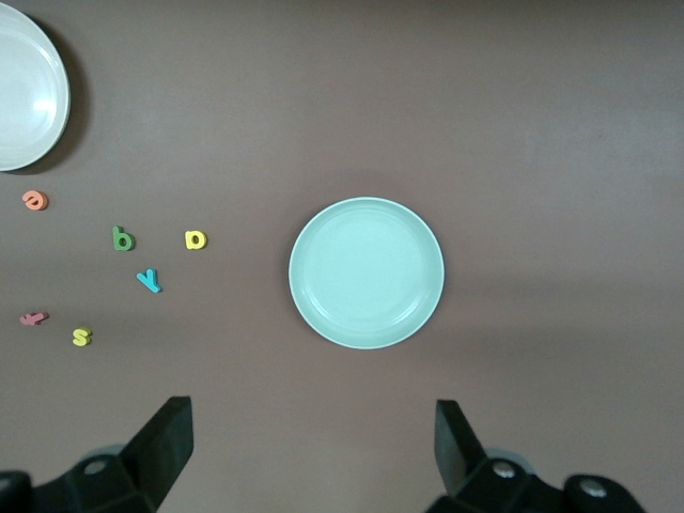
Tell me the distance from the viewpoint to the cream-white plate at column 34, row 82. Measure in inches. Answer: 20.3 inches.
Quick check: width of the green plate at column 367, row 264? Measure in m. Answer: 0.199 meters or so.
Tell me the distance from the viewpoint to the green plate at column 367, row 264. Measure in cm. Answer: Its depth is about 54.8 centimeters.
